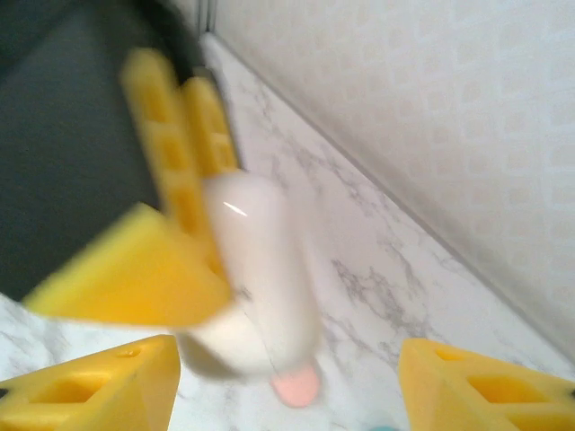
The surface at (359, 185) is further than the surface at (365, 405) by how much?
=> 206 millimeters.
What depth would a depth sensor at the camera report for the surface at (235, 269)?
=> 87 millimeters.
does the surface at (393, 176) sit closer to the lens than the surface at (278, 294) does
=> No.
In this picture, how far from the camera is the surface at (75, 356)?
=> 328 millimeters.
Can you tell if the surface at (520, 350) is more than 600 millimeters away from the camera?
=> No.
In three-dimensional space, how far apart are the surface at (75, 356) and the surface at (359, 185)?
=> 436 millimeters.
